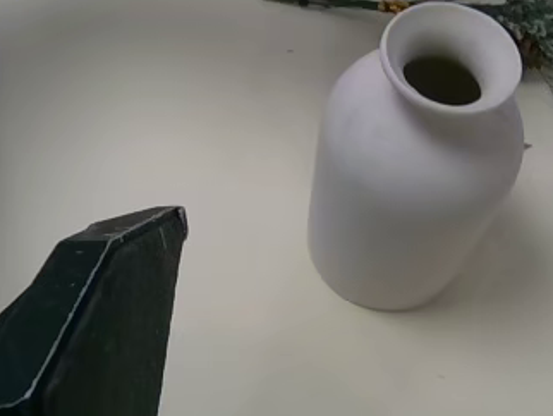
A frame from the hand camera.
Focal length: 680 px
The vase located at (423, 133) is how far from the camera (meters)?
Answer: Somewhere near 0.23 m.
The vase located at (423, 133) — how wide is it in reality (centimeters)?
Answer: About 7 cm across.
